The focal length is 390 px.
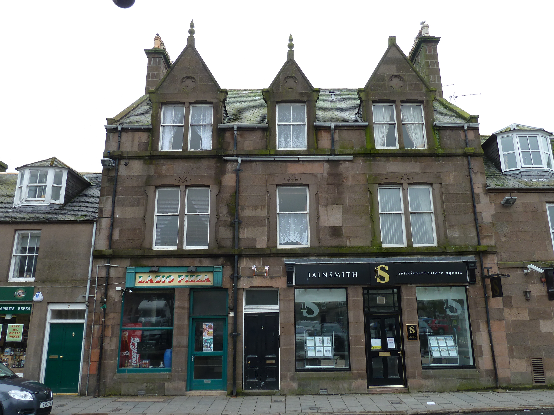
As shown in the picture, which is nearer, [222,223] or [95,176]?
[222,223]

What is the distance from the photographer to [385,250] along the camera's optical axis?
14060 millimetres

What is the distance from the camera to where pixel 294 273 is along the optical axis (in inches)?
544

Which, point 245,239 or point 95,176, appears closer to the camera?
point 245,239

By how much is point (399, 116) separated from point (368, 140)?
5.62 ft

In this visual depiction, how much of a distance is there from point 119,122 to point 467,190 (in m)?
14.1

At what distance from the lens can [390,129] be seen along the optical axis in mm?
15657

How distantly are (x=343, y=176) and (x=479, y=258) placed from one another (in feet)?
19.2

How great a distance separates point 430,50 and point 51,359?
21129mm

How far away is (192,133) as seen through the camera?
15.6 m

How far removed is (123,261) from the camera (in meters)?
14.2

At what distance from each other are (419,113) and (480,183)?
12.1ft

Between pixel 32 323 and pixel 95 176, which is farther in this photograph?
pixel 95 176

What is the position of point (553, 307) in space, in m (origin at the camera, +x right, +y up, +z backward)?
(10.24, -3.69, -14.15)

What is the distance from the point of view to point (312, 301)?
14.1m

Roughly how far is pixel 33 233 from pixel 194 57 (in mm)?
9502

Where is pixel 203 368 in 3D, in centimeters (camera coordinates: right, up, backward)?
(-258, -565, -1364)

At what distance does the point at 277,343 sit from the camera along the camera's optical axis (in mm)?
13588

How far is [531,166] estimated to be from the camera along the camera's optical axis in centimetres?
1577

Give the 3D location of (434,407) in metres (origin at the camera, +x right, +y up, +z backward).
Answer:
(4.69, -5.94, -11.41)

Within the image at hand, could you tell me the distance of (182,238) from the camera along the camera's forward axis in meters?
14.5
